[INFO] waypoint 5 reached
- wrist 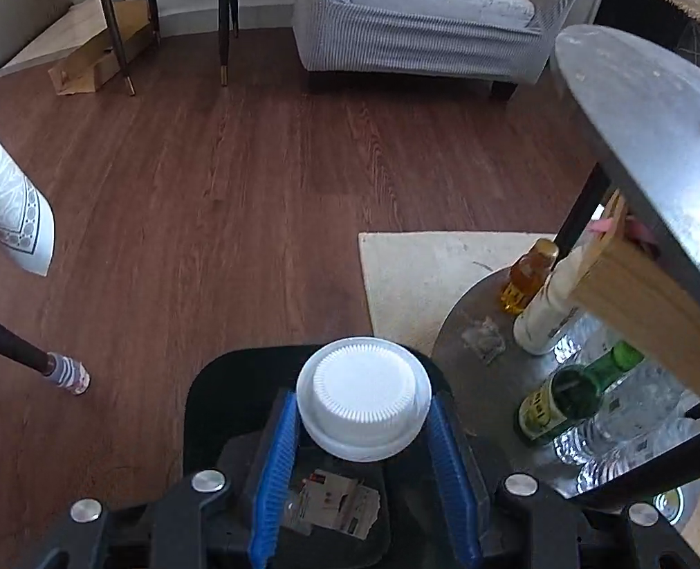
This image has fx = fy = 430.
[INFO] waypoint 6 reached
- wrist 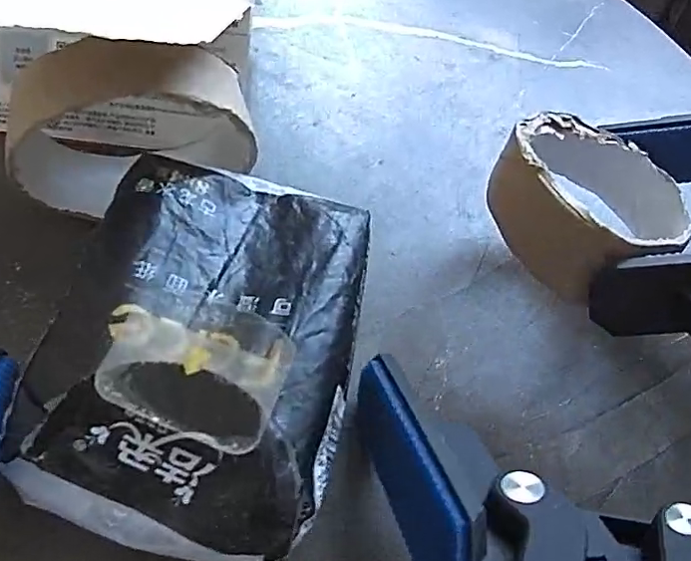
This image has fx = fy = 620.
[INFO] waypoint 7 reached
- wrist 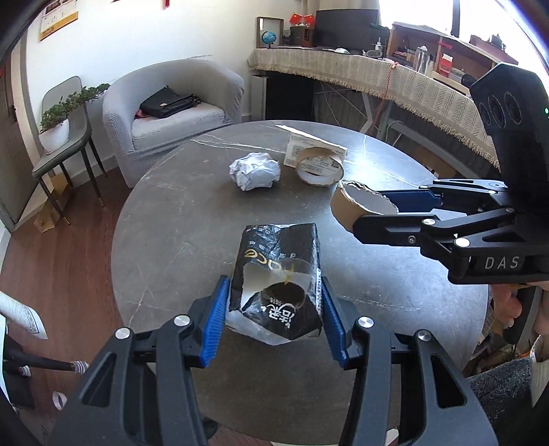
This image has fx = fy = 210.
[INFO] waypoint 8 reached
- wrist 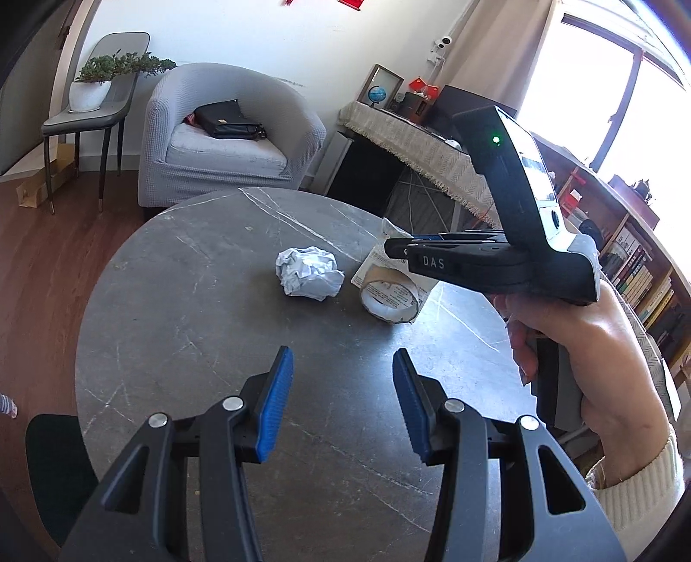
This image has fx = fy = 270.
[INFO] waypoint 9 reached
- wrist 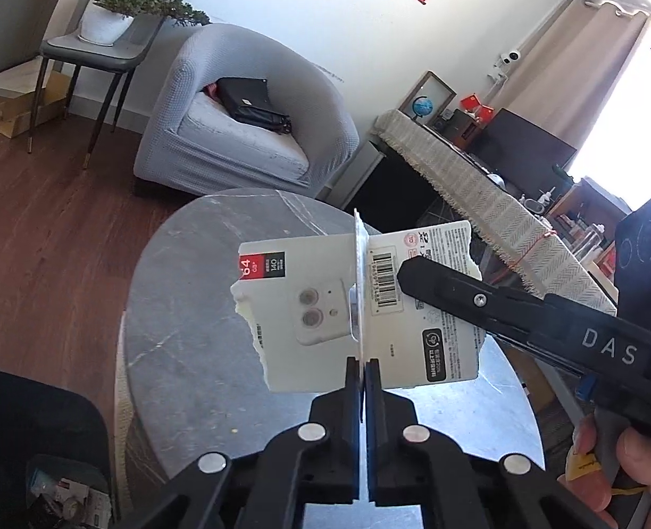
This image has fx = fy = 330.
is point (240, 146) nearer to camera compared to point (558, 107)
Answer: Yes
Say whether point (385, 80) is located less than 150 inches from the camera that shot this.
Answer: Yes
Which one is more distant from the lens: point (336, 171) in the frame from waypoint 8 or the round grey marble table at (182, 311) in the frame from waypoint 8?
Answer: Point (336, 171) in the frame from waypoint 8
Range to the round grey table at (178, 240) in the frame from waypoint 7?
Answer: Roughly 7.0 inches
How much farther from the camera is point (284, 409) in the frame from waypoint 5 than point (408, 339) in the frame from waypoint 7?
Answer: 1.7 inches
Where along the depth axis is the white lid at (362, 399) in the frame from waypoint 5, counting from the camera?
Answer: Roughly 4.6 inches
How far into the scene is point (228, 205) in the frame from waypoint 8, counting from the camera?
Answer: Roughly 10.4 inches
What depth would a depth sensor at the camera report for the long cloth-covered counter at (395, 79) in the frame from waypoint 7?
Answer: Roughly 23.3 inches
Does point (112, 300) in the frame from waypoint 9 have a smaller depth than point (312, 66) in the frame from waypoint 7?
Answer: Yes
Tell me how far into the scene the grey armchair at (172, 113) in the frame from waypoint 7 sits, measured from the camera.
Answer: Roughly 35.5 inches
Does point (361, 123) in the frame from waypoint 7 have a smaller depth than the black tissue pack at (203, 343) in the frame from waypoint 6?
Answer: No
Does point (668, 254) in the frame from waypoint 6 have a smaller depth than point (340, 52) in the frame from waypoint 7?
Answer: Yes
